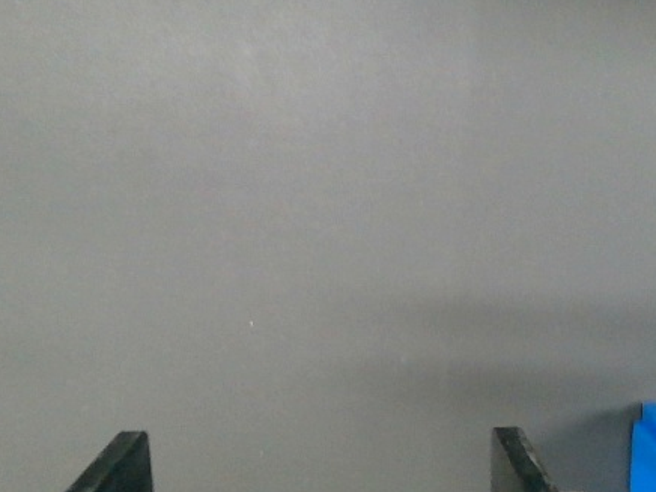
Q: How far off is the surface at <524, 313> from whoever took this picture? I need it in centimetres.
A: 56.8
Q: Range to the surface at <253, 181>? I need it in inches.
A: 22.6
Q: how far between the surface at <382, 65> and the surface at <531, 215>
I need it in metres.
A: 0.202
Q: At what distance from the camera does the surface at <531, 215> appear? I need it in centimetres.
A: 55.2
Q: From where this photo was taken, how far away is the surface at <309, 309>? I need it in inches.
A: 23.2
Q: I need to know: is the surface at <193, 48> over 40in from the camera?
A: No
